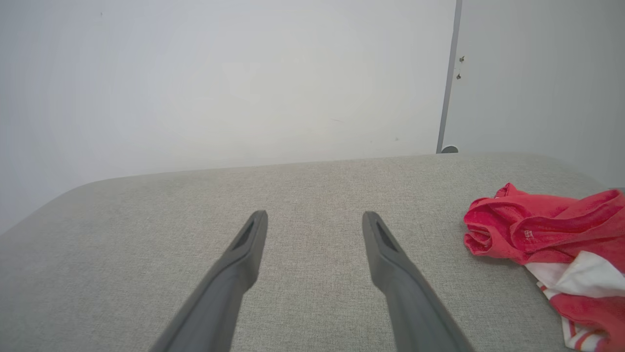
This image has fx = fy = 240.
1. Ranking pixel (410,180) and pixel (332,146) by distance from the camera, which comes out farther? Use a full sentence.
Checking pixel (410,180) against pixel (332,146), the farther from the camera turns out to be pixel (332,146).
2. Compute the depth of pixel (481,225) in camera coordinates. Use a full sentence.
Pixel (481,225) is at a depth of 0.236m.
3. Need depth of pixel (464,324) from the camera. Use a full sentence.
Relative to the camera, pixel (464,324) sits at a depth of 0.188m.
